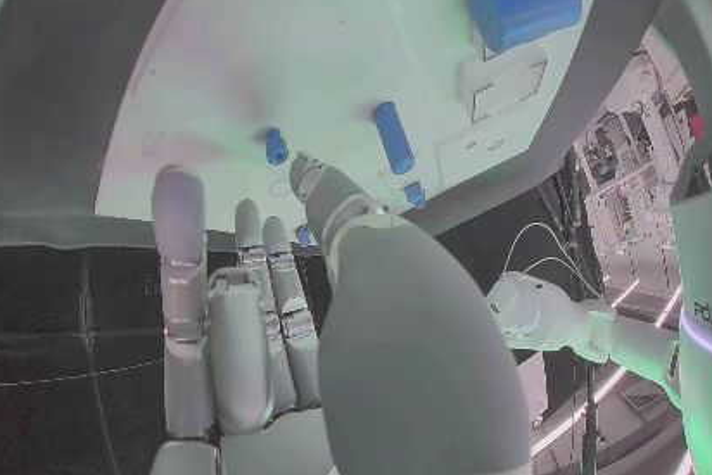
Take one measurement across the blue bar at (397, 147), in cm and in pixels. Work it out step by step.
Actual span ~ 4.3 cm
Edge pixels: (382, 104), (406, 172)
Span in pixels = sqrt((406 - 382)**2 + (172 - 104)**2) = 72 px
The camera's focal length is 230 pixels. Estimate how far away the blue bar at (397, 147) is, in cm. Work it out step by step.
Distance = focal length * actual span / span in pixels = 230 * 4.3 / 72 = 13.7 cm
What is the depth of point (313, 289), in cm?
105.7
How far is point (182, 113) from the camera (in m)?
0.101
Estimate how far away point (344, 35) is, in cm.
9.8
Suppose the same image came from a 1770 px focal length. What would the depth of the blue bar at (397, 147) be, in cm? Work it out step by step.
Distance = focal length * actual span / span in pixels = 1770 * 4.3 / 72 = 105.7 cm
